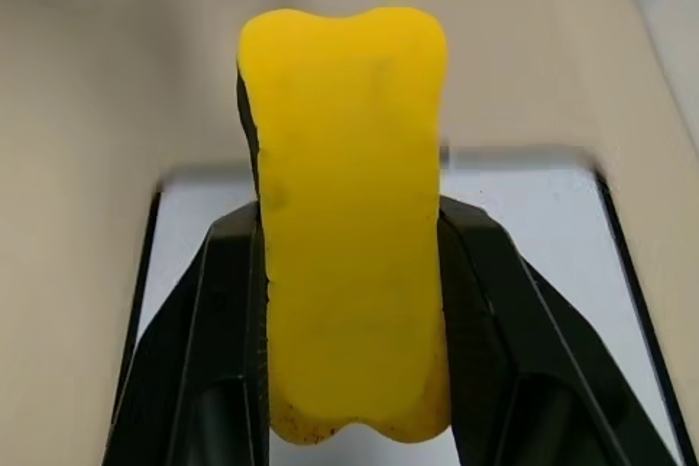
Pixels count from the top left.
longest extent of the eraser: 5.9 centimetres.
width (the eraser): 2.5 centimetres.
depth of the eraser: 8.1 centimetres.
